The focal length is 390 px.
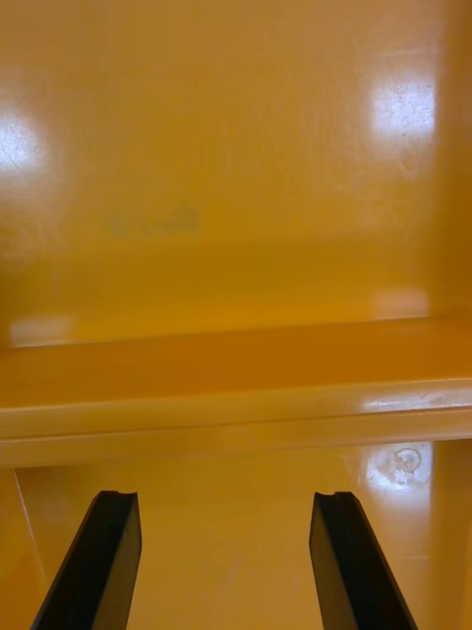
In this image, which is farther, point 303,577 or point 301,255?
point 303,577

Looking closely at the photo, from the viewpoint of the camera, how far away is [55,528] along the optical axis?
26.7 centimetres

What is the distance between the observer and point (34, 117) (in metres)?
0.19

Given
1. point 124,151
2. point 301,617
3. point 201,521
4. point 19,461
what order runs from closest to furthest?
point 19,461 < point 124,151 < point 201,521 < point 301,617

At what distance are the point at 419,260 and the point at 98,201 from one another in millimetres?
176

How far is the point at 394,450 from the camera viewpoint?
0.25m

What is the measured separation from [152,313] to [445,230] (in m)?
0.17

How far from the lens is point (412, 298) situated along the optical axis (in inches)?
8.59

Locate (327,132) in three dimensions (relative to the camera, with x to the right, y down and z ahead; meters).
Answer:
(0.050, -0.092, 0.194)

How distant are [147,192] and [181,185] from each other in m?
0.02

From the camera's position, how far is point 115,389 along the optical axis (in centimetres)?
17.6

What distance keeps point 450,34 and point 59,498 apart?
0.35 meters

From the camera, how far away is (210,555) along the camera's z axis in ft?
0.89

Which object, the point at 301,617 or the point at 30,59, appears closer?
the point at 30,59

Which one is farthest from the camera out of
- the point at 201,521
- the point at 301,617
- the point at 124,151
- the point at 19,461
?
the point at 301,617

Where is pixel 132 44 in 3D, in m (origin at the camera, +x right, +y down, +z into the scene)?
(-0.046, -0.129, 0.184)

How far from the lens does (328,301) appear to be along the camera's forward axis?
0.22m

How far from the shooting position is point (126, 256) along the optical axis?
0.21m

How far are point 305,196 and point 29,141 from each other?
14.5cm

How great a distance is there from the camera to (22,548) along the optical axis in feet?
0.86

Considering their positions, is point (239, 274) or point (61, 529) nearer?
point (239, 274)

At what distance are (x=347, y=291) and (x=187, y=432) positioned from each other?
0.383ft

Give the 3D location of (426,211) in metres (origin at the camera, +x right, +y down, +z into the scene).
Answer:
(0.106, -0.055, 0.205)
